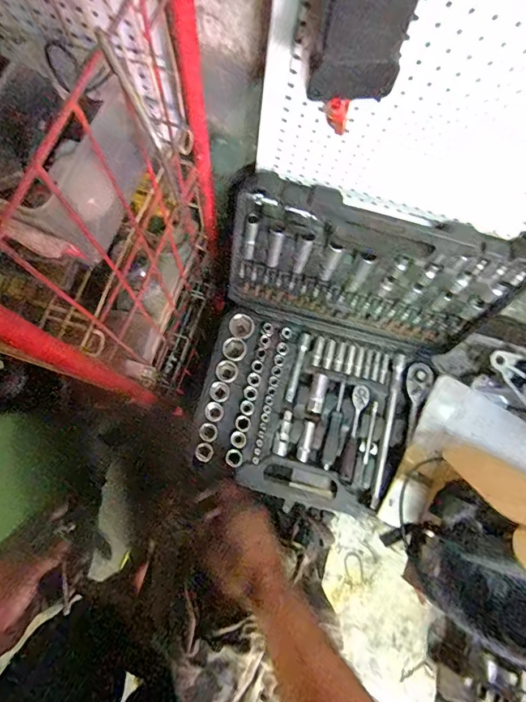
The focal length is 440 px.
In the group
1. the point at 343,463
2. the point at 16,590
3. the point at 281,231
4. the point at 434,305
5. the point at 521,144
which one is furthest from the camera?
the point at 343,463

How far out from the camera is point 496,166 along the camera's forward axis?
0.43 m

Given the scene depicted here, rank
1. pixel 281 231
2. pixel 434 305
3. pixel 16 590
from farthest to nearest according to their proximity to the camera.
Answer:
pixel 434 305, pixel 281 231, pixel 16 590

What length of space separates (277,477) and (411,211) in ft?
1.54

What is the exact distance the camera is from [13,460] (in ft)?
3.39

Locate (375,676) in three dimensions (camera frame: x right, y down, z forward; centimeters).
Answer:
(17.0, 49.7, 71.3)

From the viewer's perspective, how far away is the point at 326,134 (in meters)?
0.44

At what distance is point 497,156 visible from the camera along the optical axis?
409 mm

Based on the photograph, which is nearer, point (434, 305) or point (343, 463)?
point (434, 305)

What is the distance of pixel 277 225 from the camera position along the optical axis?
587 millimetres

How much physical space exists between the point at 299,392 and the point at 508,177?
432 millimetres

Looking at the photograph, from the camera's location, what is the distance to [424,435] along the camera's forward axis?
725 mm

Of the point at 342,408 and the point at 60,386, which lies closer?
the point at 342,408

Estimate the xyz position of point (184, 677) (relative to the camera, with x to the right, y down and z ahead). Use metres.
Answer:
(-0.101, 0.414, 0.581)

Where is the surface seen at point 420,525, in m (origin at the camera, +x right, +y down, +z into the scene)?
(0.213, 0.235, 0.620)

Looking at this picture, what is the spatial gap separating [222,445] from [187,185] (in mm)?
400

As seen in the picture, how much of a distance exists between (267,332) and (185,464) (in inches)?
10.09

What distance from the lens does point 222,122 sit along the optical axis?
0.52m

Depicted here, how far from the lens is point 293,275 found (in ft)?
2.21

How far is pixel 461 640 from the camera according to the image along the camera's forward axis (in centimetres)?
69.0

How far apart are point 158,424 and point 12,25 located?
82.2cm

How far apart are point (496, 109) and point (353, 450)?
52.6 cm
